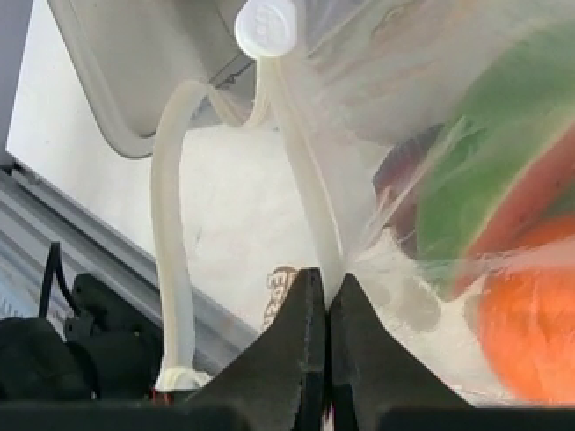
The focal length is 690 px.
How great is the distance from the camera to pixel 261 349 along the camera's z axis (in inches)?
3.97

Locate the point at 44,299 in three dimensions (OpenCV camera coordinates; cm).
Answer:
(-22.3, 7.8, 65.4)

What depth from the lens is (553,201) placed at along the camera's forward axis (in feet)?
0.928

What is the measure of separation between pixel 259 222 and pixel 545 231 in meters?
0.260

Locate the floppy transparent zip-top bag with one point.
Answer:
(558,173)

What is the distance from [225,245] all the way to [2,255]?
0.314 metres

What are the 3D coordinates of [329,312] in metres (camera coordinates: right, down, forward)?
(0.007, 0.017, 0.119)

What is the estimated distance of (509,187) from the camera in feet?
0.924

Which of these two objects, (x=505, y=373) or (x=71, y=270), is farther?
(x=71, y=270)

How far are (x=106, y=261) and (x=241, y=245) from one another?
171 millimetres

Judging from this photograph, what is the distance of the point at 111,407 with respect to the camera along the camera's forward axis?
3.6 cm

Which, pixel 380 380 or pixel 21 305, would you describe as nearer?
pixel 380 380

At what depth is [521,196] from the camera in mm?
282

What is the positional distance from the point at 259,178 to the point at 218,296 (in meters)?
0.101

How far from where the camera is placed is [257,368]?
9.3cm

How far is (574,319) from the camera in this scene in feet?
0.875

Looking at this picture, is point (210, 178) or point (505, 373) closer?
point (505, 373)

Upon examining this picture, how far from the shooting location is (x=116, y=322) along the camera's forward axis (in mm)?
607
